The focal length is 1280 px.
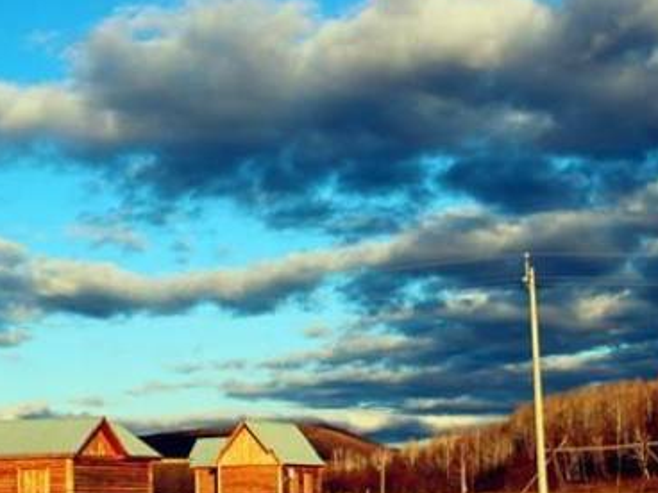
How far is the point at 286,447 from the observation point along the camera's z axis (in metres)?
70.2

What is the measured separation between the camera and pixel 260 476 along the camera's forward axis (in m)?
67.3

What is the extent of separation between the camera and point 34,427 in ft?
174

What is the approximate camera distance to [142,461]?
56329 mm

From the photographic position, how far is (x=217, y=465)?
68289 millimetres

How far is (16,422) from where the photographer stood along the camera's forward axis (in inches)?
2124

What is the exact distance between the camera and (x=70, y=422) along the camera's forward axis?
2090 inches

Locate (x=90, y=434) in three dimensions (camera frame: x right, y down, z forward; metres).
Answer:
(-9.71, 7.68, 51.85)

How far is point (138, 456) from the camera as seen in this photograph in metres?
55.6

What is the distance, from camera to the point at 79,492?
51.2m
